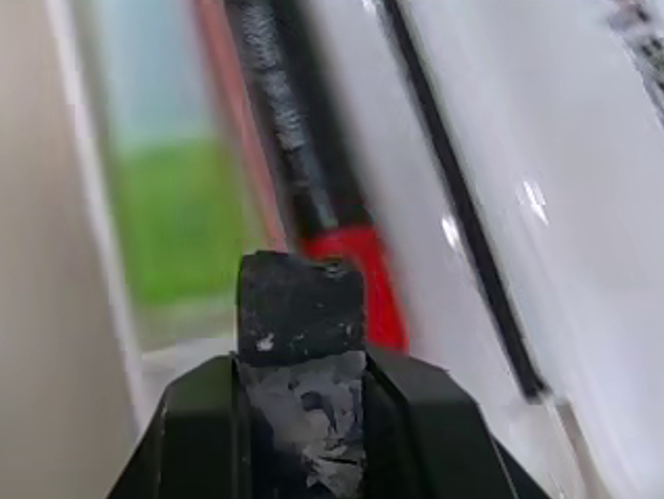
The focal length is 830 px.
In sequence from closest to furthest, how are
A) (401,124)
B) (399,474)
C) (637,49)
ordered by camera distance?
1. (399,474)
2. (637,49)
3. (401,124)

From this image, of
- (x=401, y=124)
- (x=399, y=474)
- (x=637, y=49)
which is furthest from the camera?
(x=401, y=124)

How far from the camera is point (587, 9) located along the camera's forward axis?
17.9 cm

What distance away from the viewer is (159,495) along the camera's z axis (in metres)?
0.07

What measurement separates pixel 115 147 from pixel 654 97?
12.0cm

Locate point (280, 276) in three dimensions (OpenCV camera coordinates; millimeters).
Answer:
(-6, 3, 91)

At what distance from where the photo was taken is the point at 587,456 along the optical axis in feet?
0.62

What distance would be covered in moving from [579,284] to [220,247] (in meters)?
0.08

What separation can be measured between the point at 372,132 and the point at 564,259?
0.191 feet

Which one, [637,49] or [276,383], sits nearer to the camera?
[276,383]

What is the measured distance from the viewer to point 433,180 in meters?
0.21

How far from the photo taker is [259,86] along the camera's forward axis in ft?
0.69

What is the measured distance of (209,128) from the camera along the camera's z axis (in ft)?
0.68

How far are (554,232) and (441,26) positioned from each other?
62 millimetres

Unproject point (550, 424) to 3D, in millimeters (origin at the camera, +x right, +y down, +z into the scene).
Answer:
(49, 40, 191)

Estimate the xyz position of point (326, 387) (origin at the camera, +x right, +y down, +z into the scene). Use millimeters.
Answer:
(-1, 14, 85)

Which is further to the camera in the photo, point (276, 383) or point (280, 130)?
point (280, 130)

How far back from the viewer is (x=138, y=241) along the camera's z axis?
19.1 cm

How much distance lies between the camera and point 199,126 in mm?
207

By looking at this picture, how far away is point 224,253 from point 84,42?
0.235 ft

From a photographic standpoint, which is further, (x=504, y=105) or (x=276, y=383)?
(x=504, y=105)

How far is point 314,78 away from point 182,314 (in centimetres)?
7.0

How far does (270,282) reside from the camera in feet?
0.30
